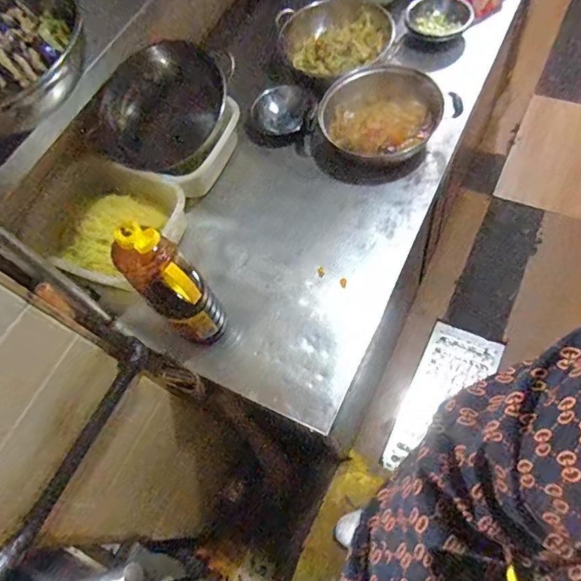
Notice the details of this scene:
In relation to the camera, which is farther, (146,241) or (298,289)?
(298,289)

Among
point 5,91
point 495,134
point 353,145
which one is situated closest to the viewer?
point 5,91

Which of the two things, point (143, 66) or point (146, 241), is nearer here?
point (146, 241)

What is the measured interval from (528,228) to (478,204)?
225mm

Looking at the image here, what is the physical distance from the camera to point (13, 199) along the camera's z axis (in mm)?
971

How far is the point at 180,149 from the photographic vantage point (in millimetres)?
1131

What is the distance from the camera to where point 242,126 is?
45.14 inches

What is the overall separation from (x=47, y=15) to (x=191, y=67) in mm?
404

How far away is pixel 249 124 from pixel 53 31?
0.494 m

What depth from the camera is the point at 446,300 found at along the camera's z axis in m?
1.800

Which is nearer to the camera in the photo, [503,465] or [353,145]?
[503,465]

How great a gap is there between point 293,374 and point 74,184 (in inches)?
25.26

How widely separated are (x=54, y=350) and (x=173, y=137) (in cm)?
63.3

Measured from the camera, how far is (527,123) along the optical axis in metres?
2.282

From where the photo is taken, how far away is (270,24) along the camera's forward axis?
3.971 feet

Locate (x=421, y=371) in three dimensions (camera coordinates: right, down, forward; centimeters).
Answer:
(48.1, 29.6, 168.3)

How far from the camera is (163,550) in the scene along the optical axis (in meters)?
1.326

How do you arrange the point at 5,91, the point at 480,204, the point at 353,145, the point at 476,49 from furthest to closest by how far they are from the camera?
the point at 480,204, the point at 476,49, the point at 353,145, the point at 5,91

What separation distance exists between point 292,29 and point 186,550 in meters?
1.493

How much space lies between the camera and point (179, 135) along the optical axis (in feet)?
3.702

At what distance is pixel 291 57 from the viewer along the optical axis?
1.236 metres

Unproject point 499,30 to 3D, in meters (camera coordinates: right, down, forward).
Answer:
(0.567, -0.704, 1.259)

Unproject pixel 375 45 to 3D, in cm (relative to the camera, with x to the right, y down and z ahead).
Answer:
(22.7, -65.1, 124.3)
